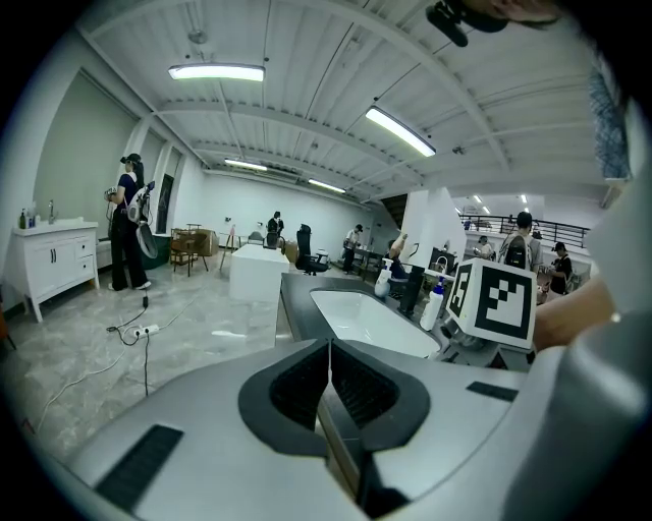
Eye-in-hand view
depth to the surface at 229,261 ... 338 cm
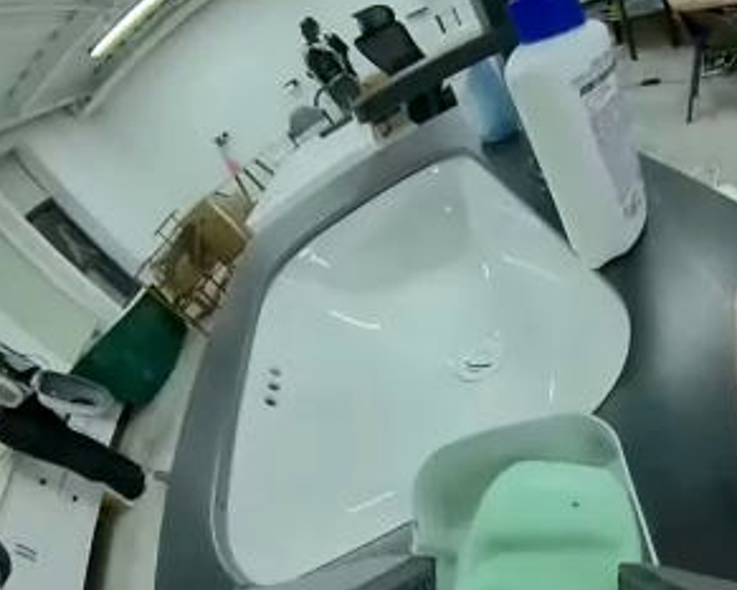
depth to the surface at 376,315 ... 49 cm
